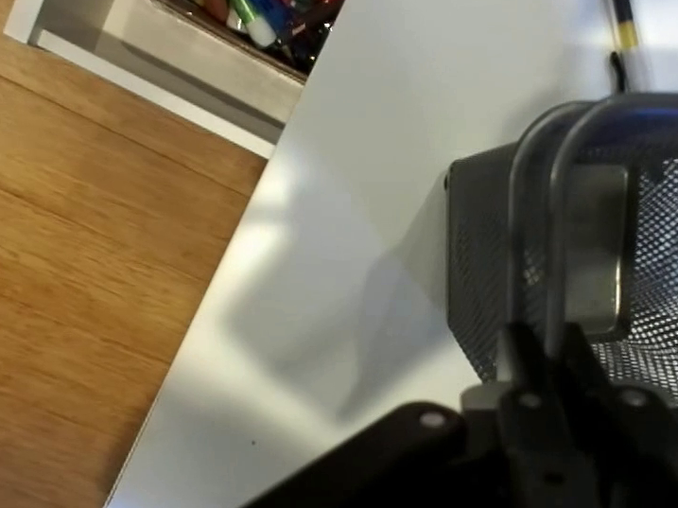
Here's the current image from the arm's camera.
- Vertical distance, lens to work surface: 28 cm
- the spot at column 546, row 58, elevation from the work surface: 0 cm
